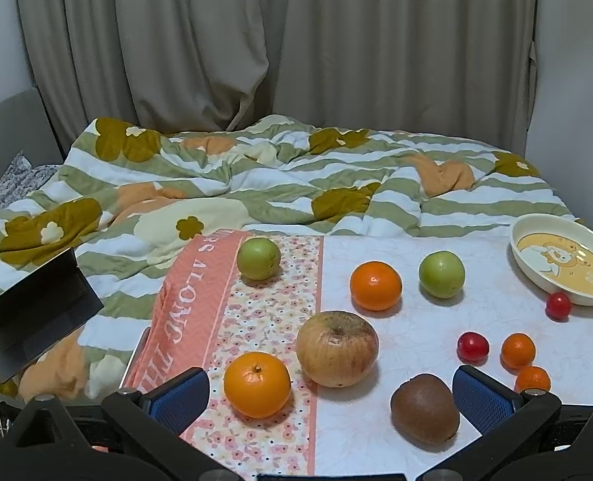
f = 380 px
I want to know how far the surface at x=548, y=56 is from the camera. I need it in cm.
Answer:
The surface at x=548, y=56 has a depth from the camera of 110.7 centimetres.
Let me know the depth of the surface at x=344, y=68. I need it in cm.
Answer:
From the viewpoint of this photo, the surface at x=344, y=68 is 144.2 centimetres away.
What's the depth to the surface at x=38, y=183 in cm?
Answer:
The image puts the surface at x=38, y=183 at a depth of 113.1 centimetres.
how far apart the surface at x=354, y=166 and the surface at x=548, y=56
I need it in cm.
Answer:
The distance from the surface at x=354, y=166 to the surface at x=548, y=56 is 92.8 centimetres.
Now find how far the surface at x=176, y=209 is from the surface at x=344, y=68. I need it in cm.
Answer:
The estimated distance from the surface at x=176, y=209 to the surface at x=344, y=68 is 95.3 centimetres.
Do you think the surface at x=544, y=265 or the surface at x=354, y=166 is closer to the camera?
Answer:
Depth-wise, of the surface at x=544, y=265 and the surface at x=354, y=166, the nearer is the surface at x=544, y=265.
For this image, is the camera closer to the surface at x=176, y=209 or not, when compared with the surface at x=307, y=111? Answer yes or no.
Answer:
yes
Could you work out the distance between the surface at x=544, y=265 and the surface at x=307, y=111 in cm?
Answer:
The actual distance between the surface at x=544, y=265 and the surface at x=307, y=111 is close to 128.2 centimetres.
